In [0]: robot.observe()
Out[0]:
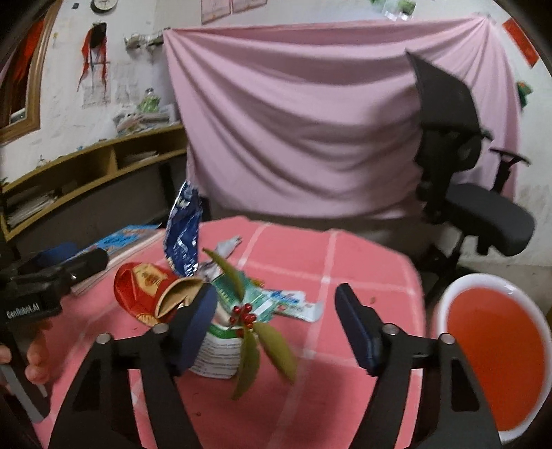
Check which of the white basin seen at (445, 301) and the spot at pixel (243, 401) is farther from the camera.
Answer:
the white basin seen at (445, 301)
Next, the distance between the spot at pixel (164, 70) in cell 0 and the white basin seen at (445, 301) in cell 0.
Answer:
about 157.6 centimeters
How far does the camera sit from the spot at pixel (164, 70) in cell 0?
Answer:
about 91.0 centimeters
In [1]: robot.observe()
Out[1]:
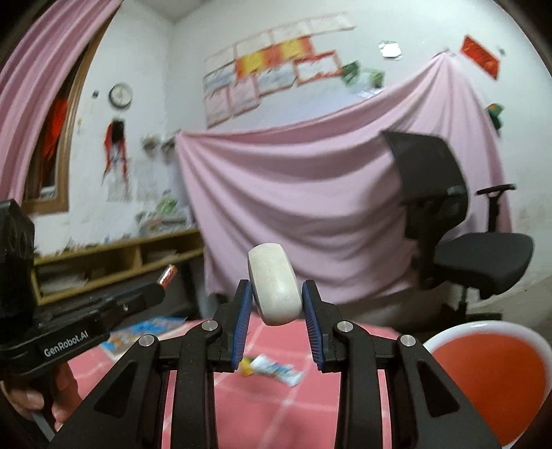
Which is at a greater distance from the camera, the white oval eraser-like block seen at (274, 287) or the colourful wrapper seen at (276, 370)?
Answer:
the colourful wrapper
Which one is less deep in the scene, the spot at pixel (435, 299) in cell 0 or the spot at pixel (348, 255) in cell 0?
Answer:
the spot at pixel (348, 255) in cell 0
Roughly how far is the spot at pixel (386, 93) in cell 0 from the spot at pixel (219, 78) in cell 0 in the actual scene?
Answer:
about 76.6 centimeters
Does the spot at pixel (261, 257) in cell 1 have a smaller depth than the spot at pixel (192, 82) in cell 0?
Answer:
yep
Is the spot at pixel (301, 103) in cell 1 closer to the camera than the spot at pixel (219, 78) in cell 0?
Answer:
nope
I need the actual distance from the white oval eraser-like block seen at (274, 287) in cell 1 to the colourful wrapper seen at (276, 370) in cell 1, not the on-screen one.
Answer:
about 20.5 centimeters
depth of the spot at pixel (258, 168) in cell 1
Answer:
about 110.6 centimeters
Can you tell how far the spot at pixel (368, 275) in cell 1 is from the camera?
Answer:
about 93.7 centimeters
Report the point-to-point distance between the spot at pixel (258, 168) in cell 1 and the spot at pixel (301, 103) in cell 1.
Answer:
about 45.0 centimeters
